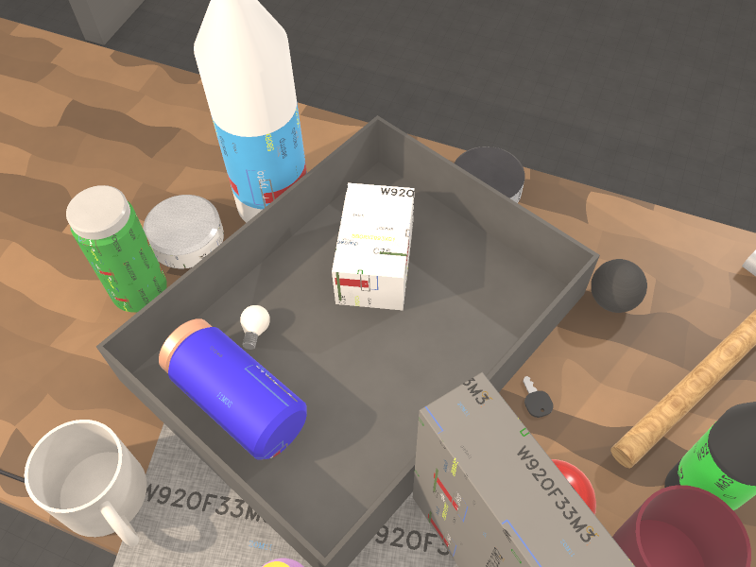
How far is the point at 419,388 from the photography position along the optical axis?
75.7cm

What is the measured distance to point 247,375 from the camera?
2.281 feet

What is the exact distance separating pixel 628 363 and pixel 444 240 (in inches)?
9.45

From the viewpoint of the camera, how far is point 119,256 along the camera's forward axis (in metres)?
0.73

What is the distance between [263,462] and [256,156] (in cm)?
30.6

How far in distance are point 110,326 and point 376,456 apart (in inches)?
12.72

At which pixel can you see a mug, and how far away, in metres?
(83, 475), 0.713 metres

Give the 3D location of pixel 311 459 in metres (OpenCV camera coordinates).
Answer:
(-0.064, 0.169, 0.719)

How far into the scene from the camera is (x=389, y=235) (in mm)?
781

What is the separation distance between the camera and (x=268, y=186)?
31.80 inches

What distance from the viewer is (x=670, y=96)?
188.9 centimetres

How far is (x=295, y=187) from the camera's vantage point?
0.81 metres

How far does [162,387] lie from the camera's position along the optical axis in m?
0.76

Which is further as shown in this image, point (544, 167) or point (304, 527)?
point (544, 167)

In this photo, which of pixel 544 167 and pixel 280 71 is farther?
pixel 544 167

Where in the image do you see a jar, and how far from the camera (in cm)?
(232, 388), 68.7 cm

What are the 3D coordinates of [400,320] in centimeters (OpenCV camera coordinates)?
(2.4, 4.0, 80.1)

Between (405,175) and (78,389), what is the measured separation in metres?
0.44

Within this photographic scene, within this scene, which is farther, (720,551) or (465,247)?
(465,247)
